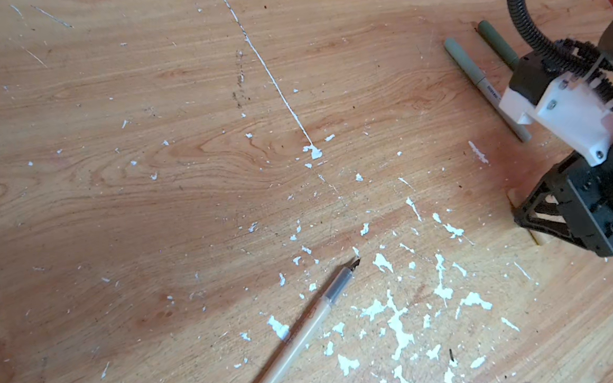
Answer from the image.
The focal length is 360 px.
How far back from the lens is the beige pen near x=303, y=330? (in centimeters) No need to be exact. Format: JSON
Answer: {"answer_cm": 26}
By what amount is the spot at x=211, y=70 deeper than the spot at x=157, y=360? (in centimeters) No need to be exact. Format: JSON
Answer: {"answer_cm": 8}
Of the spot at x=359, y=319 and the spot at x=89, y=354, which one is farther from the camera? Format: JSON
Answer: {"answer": "spot at x=359, y=319"}
